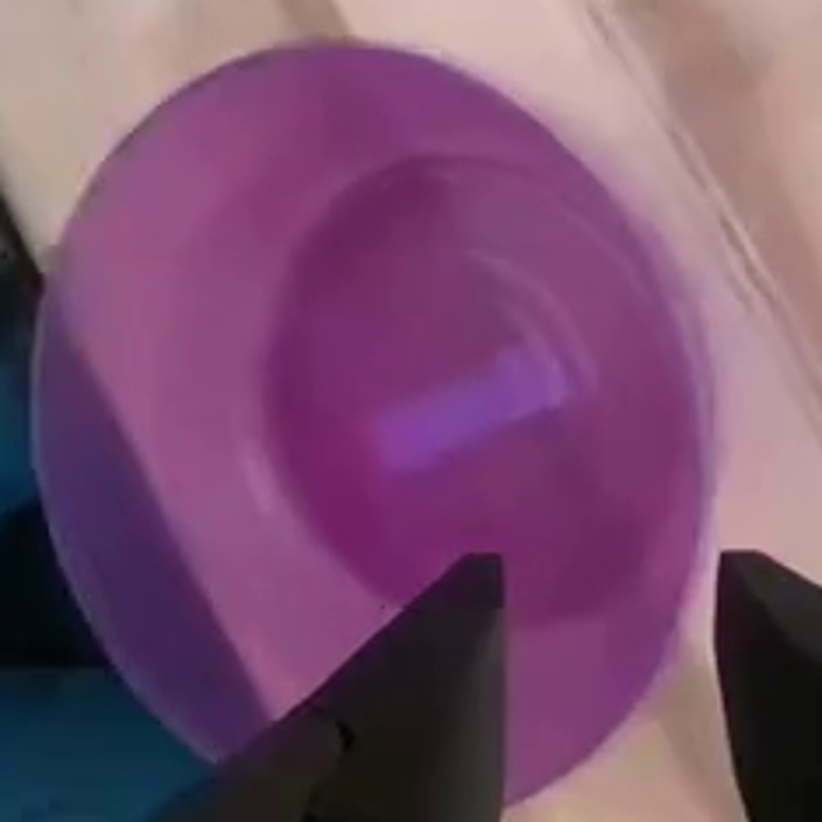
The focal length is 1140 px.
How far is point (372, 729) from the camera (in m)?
0.069
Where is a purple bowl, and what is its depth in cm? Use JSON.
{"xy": [376, 379], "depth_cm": 21.4}
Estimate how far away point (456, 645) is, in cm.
8.2
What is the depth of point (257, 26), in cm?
22.2
